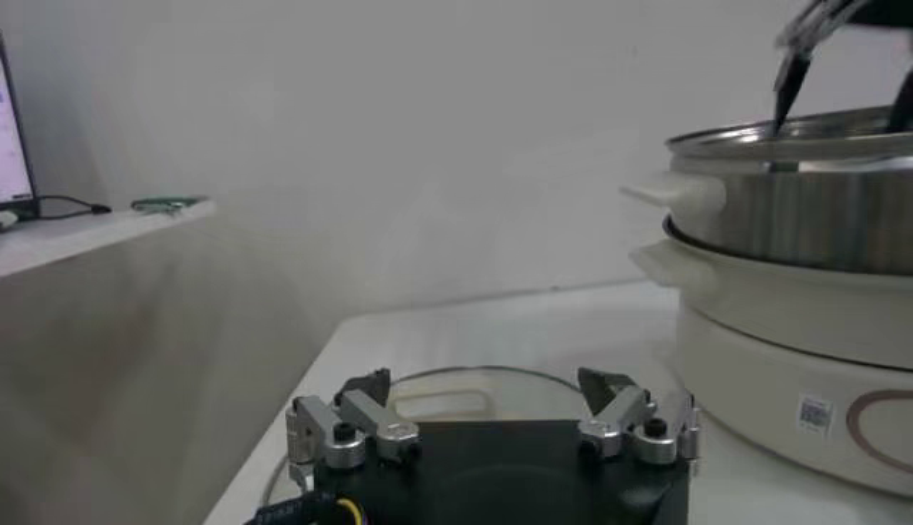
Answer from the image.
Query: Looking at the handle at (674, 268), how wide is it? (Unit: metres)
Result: 0.029 metres
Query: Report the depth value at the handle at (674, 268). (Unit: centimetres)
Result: 34.2 centimetres
